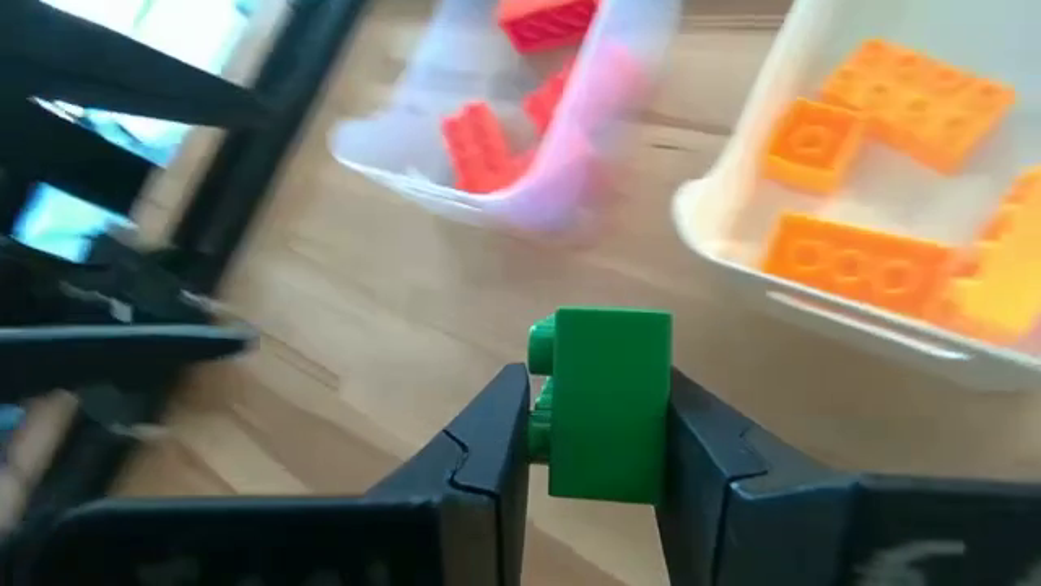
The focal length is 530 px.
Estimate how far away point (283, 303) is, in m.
0.401
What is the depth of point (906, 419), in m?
0.213
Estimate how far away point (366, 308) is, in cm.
36.2
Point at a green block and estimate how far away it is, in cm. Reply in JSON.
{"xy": [610, 404], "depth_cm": 8.5}
